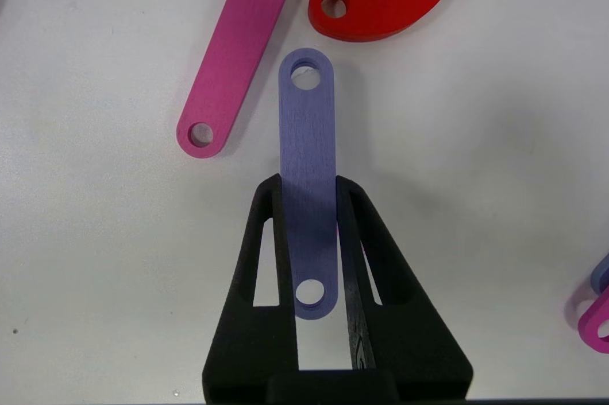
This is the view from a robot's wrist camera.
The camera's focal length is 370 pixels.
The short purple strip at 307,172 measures 1.7 cm across.
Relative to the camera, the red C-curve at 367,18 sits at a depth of 12.9 cm.
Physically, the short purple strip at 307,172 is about 8.6 cm in length.
